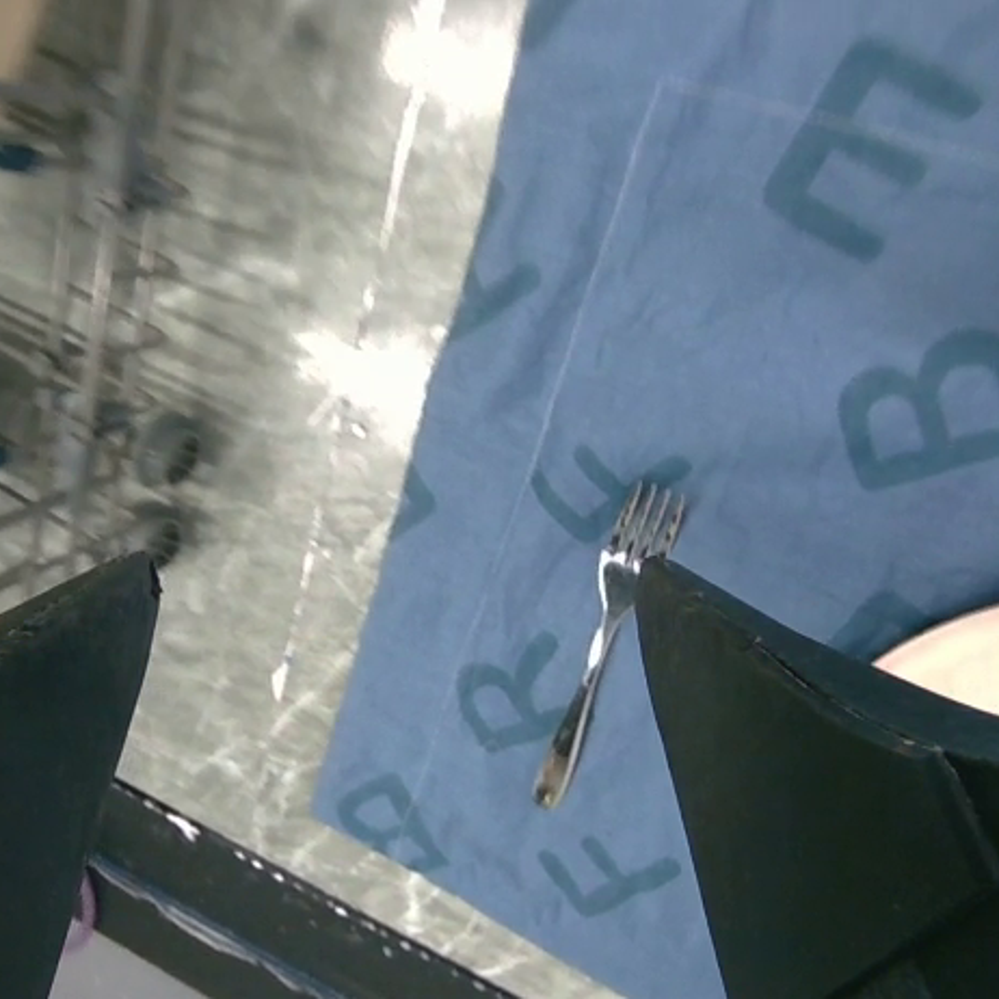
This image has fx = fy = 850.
Question: Work out how far the metal fork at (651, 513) is from the camera's viewpoint. Reply in plain English.
Answer: Close to 0.319 metres.

Question: Sideways distance, fingertips to the metal fork? Reply in plain English.
Answer: Roughly 0.091 metres right for the metal fork.

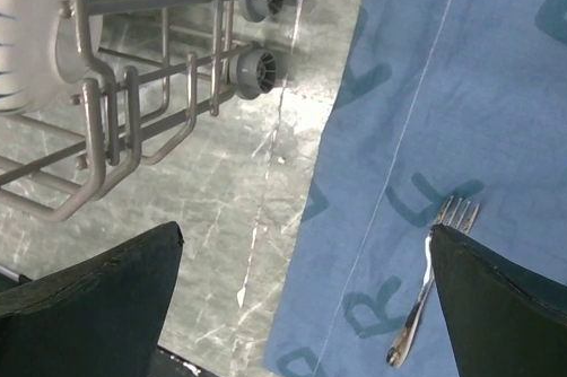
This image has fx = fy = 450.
Question: Work out how far the bowl at (15, 60) is from the camera's viewpoint. Reply in plain English.
Answer: Close to 0.207 metres.

Question: Sideways distance, fingertips to the bowl at (15, 60)? Reply in plain English.
Answer: Roughly 0.139 metres left for the bowl at (15, 60).

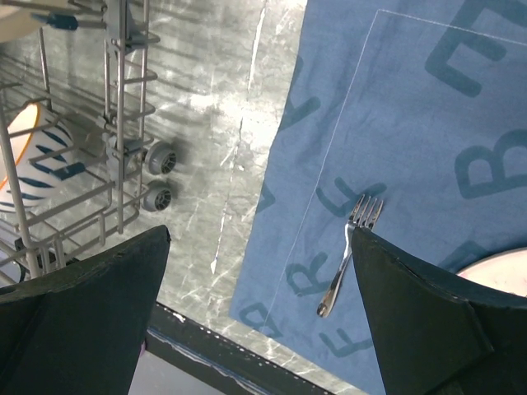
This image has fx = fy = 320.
Question: Work out how far the metal fork is from the camera's viewpoint. Reply in plain English.
Answer: Close to 0.289 metres.

Question: Sideways distance, fingertips to the metal fork? Reply in plain English.
Answer: Roughly 0.085 metres right for the metal fork.

